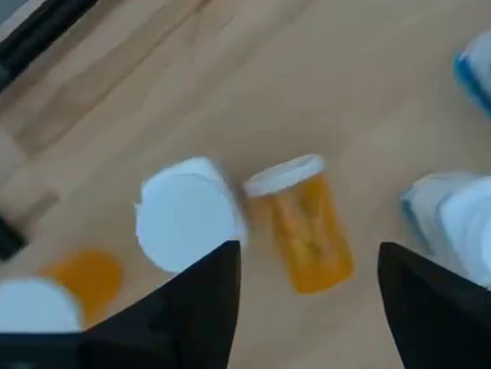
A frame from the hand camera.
<question>Would the white cap located at (29, 305) have to shift to the right or to the left to be centred horizontally in the shot? Return JSON.</question>
<answer>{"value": "right"}</answer>
<question>Tell me whether the white cap located at (29, 305) is left or right of the orange bottle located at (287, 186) in the image. Return JSON.</question>
<answer>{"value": "left"}</answer>
<question>To reach the white cap located at (29, 305), which vertical direction in the picture must the orange bottle travel? Return JSON.</question>
<answer>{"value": "down"}</answer>
<question>Assess: does a 1.5 inches forward motion of the gripper take the fingertips past the orange bottle? Return JSON.</question>
<answer>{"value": false}</answer>
